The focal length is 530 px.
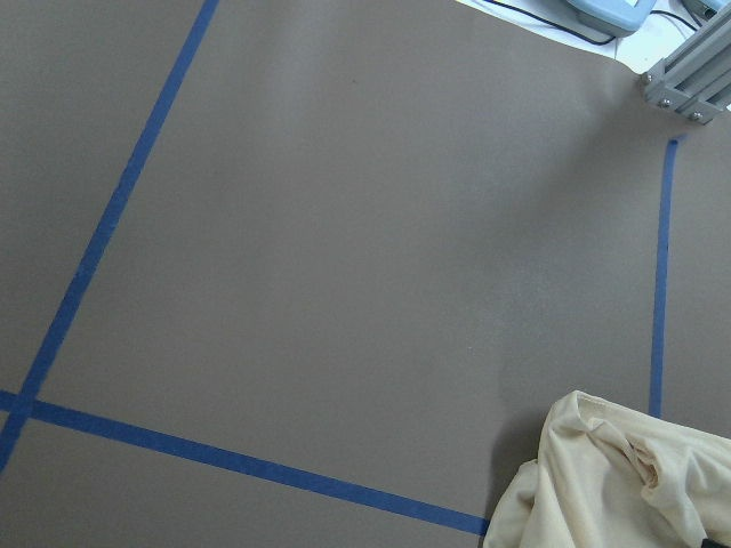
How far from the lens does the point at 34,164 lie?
0.33 metres

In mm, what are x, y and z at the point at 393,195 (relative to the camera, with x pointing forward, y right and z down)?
(383, 20, -59)

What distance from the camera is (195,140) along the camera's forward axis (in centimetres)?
36.0

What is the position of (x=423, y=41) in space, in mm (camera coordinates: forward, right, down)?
(429, 46, -190)

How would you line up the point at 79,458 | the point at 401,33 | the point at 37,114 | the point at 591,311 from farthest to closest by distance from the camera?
1. the point at 401,33
2. the point at 591,311
3. the point at 37,114
4. the point at 79,458

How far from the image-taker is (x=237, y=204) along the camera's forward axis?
0.35 m

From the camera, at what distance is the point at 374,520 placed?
0.32 metres

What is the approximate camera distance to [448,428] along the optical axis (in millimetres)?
342

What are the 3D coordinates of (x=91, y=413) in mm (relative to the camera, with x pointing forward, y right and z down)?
(298, -154, 77)

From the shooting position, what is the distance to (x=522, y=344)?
1.221 ft

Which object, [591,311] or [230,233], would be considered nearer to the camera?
[230,233]

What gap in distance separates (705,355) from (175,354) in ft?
1.26

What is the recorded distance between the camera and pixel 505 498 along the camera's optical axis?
0.33 meters

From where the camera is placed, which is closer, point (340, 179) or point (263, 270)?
point (263, 270)

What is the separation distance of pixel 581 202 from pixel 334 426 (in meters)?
0.26

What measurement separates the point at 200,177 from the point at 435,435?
0.23 metres

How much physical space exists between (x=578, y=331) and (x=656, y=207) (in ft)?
0.46

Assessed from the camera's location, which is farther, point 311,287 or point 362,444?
point 311,287

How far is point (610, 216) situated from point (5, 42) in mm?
452

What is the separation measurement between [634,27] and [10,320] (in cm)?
68.2

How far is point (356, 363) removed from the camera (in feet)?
1.12

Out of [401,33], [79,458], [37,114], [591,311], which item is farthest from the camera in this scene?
[401,33]

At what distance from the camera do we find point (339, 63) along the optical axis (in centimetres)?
40.5
